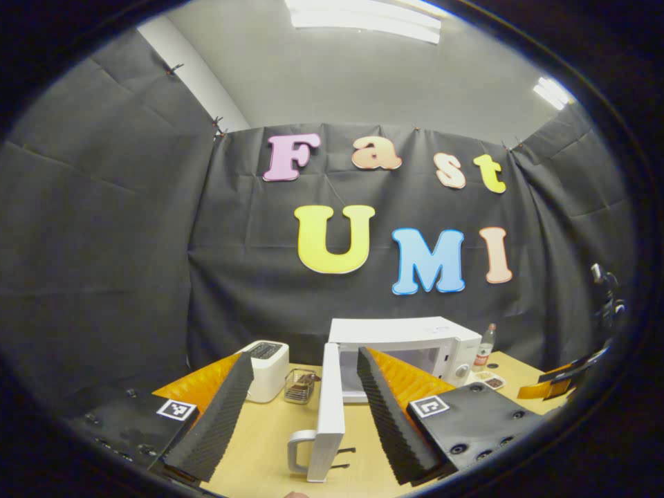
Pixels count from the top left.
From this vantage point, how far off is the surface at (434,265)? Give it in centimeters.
92.7

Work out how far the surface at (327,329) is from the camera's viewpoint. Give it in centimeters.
86.6

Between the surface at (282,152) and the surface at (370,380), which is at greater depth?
surface at (282,152)

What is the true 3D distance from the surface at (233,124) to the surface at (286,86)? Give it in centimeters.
81.8

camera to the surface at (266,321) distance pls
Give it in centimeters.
85.7

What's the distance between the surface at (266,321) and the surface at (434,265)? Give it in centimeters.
79.0

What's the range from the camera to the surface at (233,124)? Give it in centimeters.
201.5

